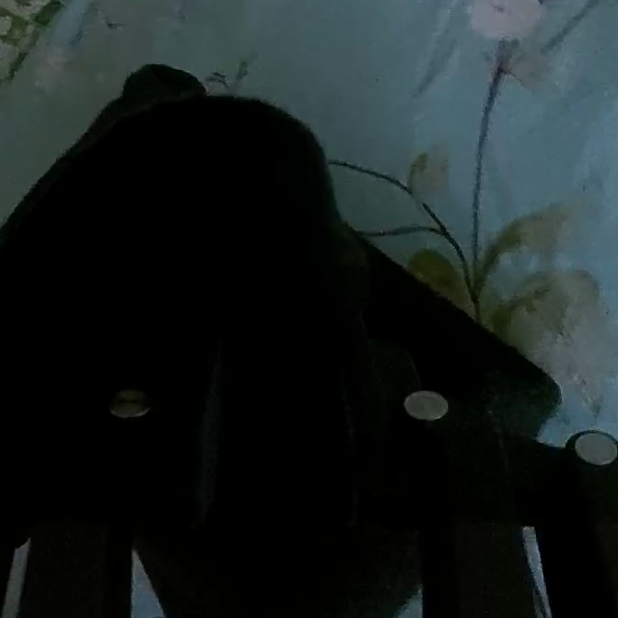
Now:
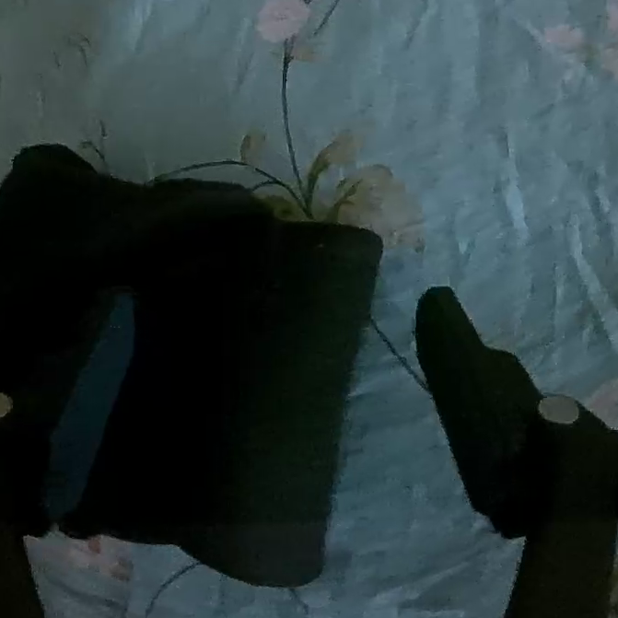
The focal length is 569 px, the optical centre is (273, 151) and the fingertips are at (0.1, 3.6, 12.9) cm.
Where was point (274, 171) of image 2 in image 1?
[446, 219]
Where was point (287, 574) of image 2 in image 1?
out of view
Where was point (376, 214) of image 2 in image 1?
[562, 340]
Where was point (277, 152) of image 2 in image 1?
[458, 194]
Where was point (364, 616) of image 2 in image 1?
out of view
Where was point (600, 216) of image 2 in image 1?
out of view
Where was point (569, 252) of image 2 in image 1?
out of view
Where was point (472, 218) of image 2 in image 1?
out of view
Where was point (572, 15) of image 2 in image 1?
out of view
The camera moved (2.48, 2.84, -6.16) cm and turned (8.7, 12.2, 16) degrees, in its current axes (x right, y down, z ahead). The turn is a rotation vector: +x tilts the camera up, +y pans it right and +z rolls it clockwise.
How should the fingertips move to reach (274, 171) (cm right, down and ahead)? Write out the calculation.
Same point in image 1: (446, 219)
Lens distortion: small
Corrected for the turn = (446, 219) rotated by (-8.7, -12.2, -16) degrees = (347, 270)
Shift in y = 270 - 171 = 99 px
Pixels from centre = 270 - 151 = 119 px
Depth = (focal length × move down - pixels from centre × move ahead) / shift = (569 × 2.84 - 119 × (-6.16)) / 99 = (1615.96 - (-733.04)) / 99 = 2349 / 99 = 23.7 cm
Right of the camera = (x - centre x) × depth / focal length = (274 - 273) × 23.7 / 569 = 0.0 cm
Down from the camera = (y - centre y) × depth / focal length = (171 - 151) × 23.7 / 569 = 0.8 cm
Offset = (right, down, depth) - fingertips = (0.0, 0.8, 23.7) - (0.1, 3.6, 12.9) = (-0.1, -2.8, 10.8) cm
Between the fingers? no
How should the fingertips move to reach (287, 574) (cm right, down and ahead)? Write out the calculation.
Same point in image 1: out of view, so can't triangulate
Depth by eye ≈ 13.5 cm
Right of the camera ≈ 0.4 cm
Down from the camera ≈ 12.6 cm
Offset = (right, down, depth) - fingertips = (0.4, 12.6, 13.5) - (0.1, 3.6, 12.9) = (0.3, 9.0, 0.6) cm
Between the fingers? no
